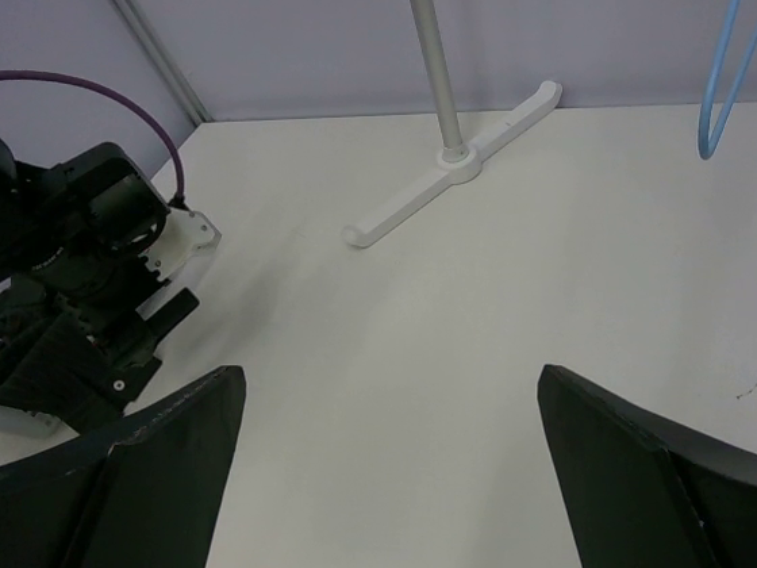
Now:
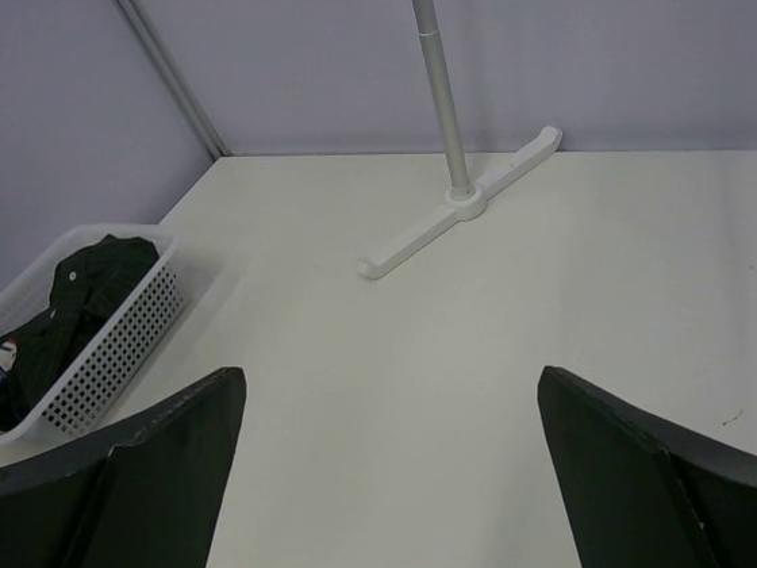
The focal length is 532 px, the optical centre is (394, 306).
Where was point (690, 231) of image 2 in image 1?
[700, 191]
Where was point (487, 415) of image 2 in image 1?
[481, 393]
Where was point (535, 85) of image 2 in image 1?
[533, 36]
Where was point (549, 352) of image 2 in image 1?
[548, 323]
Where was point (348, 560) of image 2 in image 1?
[333, 549]
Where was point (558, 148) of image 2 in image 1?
[558, 104]
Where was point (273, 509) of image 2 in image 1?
[255, 495]
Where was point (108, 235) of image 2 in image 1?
hidden
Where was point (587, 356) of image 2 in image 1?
[589, 327]
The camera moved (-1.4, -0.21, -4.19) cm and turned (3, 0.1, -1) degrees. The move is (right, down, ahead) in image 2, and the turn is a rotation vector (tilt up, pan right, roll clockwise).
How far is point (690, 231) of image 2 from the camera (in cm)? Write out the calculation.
In image 1: (700, 191)
Lens distortion: small
Corrected for the turn = (700, 191) rotated by (-3, -0.1, 1) degrees = (698, 225)
Parallax in x = 698 - 690 = 8 px, too small to triangulate
Estimated depth ≈ 62.2 cm
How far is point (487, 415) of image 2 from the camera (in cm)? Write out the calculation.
In image 1: (481, 393)
Lens distortion: small
Corrected for the turn = (481, 393) rotated by (-3, -0.1, 1) degrees = (479, 423)
Parallax in x = 479 - 487 = -8 px, too small to triangulate
Estimated depth ≈ 53.7 cm
